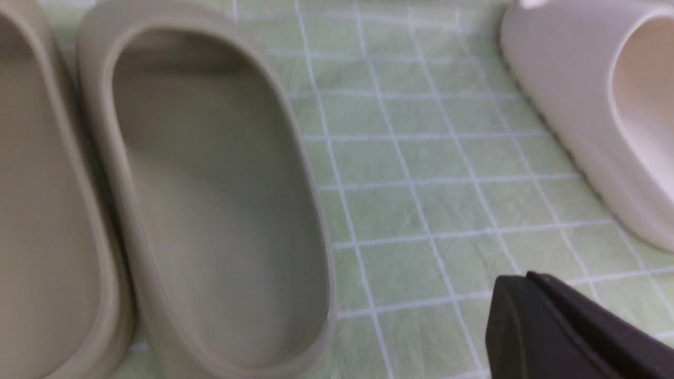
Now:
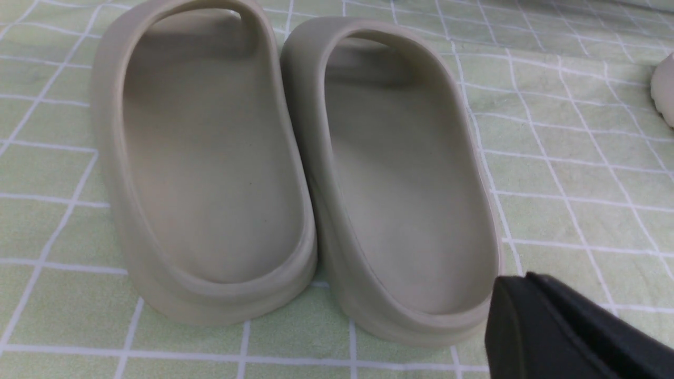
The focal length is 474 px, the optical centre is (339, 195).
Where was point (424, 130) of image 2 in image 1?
[255, 133]
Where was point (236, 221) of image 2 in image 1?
[22, 294]
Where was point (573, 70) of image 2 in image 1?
[424, 23]
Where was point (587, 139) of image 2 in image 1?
[436, 107]
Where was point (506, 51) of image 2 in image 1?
[354, 8]
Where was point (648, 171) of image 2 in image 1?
[492, 137]
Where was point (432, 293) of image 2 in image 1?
[262, 340]
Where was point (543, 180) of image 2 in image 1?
[390, 164]
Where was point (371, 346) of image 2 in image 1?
out of view
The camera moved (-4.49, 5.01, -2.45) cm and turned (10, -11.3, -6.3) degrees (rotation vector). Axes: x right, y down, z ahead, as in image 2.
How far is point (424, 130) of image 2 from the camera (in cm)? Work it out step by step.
Same point in image 1: (255, 133)
Lens distortion: small
Corrected for the turn = (255, 133) rotated by (-10, 11.3, 6.3) degrees = (352, 213)
Parallax in y = 213 - 130 = 83 px
Pixels from centre = 213 - 195 = 18 px
Depth = (focal length * move down - pixels from centre * move ahead) / parallax = (474 * 5.01 - 18 * (-2.45)) / 83 = (2374.74 - (-44.1)) / 83 = 2418.84 / 83 = 29.1 cm
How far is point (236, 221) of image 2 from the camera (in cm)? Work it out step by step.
Same point in image 1: (22, 294)
Lens distortion: small
Corrected for the turn = (22, 294) rotated by (-10, 11.3, 6.3) degrees = (120, 340)
Parallax in y = 340 - 221 = 119 px
Pixels from centre = 340 - 195 = 145 px
Depth = (focal length * move down - pixels from centre * move ahead) / parallax = (474 * 5.01 - 145 * (-2.45)) / 119 = (2374.74 - (-355.25)) / 119 = 2729.99 / 119 = 22.9 cm
